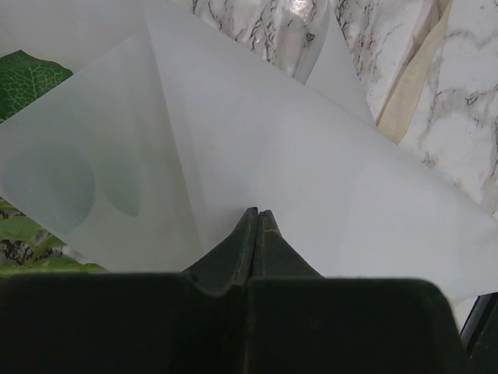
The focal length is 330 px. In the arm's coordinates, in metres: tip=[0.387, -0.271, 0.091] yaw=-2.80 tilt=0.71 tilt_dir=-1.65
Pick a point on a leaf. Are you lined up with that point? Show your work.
Leaf: pixel (15, 229)
Spot straight below the gripper: (245, 200)
Offset right in the image ≈ -0.109 m
Offset up in the image ≈ -0.008 m
Image right, in the arm's axes = (cos(yaw), sin(yaw)) = (cos(-2.80), sin(-2.80)) = (-0.942, -0.335)
Image up, in the arm's axes = (-sin(yaw), cos(yaw)) = (0.335, -0.942)
Move = offset right × image right + offset up × image up = -0.109 × (-0.942, -0.335) + (-0.008) × (0.335, -0.942) = (0.100, 0.044) m
Target = tip + move = (0.387, -0.271) + (0.100, 0.044) = (0.487, -0.227) m
Length of the move = √(0.100² + 0.044²) = 0.109 m
Lined up (within 0.02 m)? 0.109 ≥ 0.02, so no
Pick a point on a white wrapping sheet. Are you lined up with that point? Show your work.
White wrapping sheet: pixel (174, 131)
Spot straight below the gripper: (245, 200)
Offset right in the image ≈ -0.032 m
Offset up in the image ≈ 0.037 m
Image right, in the arm's axes = (cos(yaw), sin(yaw)) = (cos(-2.80), sin(-2.80)) = (-0.942, -0.335)
Image up, in the arm's axes = (-sin(yaw), cos(yaw)) = (0.335, -0.942)
Move = offset right × image right + offset up × image up = -0.032 × (-0.942, -0.335) + 0.037 × (0.335, -0.942) = (0.043, -0.024) m
Target = tip + move = (0.387, -0.271) + (0.043, -0.024) = (0.430, -0.295) m
Length of the move = √(0.043² + (-0.024)²) = 0.049 m
Lined up (within 0.02 m)? 0.049 ≥ 0.02, so no
